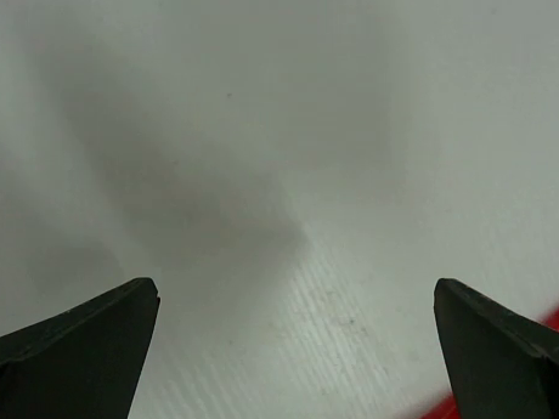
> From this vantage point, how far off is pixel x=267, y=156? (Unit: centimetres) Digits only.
19.8
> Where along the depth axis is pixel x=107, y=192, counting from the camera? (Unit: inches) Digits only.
7.1
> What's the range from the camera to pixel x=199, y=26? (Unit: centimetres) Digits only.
19.3
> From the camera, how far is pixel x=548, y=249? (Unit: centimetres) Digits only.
24.2
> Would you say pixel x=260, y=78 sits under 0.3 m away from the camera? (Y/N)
Y.
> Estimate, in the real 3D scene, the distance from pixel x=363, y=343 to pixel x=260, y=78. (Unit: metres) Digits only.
0.124
